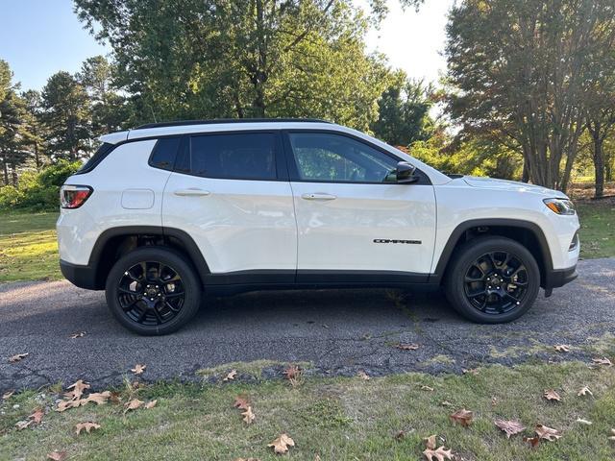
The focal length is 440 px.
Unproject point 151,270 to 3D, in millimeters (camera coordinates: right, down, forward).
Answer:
(-1420, 363, 3971)

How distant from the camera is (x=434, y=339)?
3771 millimetres

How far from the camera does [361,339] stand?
12.5 feet

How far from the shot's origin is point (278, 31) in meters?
15.8

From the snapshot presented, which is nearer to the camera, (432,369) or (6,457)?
(6,457)

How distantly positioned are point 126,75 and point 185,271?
14.8 meters

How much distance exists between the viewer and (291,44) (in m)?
17.2

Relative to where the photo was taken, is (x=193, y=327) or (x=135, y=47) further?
(x=135, y=47)

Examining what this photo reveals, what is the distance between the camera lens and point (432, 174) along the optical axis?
4.03 meters

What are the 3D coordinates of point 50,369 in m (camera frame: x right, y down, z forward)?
(-2.00, 1.08, 3.40)

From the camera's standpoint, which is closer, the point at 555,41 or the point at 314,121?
the point at 314,121

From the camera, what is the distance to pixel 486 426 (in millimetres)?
2506

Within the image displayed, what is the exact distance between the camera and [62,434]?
2.57 m

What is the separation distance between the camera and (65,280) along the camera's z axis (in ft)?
21.0

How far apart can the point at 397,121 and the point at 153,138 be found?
3268 cm

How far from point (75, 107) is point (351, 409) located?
2039 inches

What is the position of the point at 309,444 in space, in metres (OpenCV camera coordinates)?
(0.01, 1.18, 2.41)

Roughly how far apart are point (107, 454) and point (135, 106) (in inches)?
749

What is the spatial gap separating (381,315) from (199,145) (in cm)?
243

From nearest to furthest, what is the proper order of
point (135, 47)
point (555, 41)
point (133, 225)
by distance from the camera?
1. point (133, 225)
2. point (555, 41)
3. point (135, 47)

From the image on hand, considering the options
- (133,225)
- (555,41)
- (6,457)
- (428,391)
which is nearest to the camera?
(6,457)

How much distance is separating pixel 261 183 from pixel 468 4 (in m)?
12.7

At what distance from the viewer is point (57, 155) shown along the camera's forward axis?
47.1 meters
